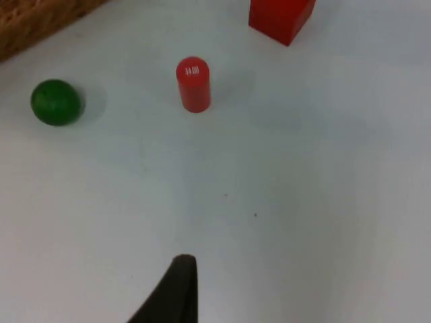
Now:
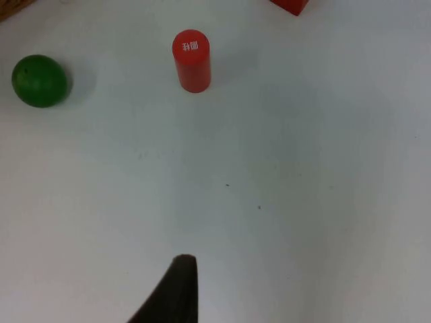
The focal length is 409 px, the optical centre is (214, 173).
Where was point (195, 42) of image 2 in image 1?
[196, 67]
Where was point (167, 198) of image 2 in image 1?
[170, 208]
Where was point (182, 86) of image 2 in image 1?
[184, 107]
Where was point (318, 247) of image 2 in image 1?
[309, 254]
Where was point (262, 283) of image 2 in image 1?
[258, 287]
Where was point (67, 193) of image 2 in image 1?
[78, 204]
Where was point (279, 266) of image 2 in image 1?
[274, 270]
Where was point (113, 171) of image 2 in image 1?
[121, 184]
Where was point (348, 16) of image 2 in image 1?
[334, 45]
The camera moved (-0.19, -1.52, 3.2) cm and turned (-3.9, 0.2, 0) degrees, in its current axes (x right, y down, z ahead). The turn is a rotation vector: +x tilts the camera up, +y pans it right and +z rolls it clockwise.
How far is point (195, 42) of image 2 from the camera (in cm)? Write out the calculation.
Same point in image 1: (196, 67)
Lens distortion: small
Without the rotation = (196, 67) rotated by (3.9, -0.2, 0) degrees = (194, 37)
Shift in y = 37 − 42 = -5 px, too small to triangulate
Depth ≈ 31.9 cm
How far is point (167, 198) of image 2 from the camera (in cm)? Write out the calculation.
Same point in image 1: (170, 208)
Lens distortion: small
Without the rotation = (170, 208) rotated by (3.9, -0.2, 0) degrees = (169, 180)
Shift in y = 180 − 198 = -18 px
Pixels from centre = 180 − 173 = 7 px
Depth = (focal length × move down − pixels from centre × move ahead) / shift = (409 × (-1.52) − 7 × 3.2) / (-18) = (-621.68 − 22.4) / (-18) = -644.08 / (-18) = 35.8 cm
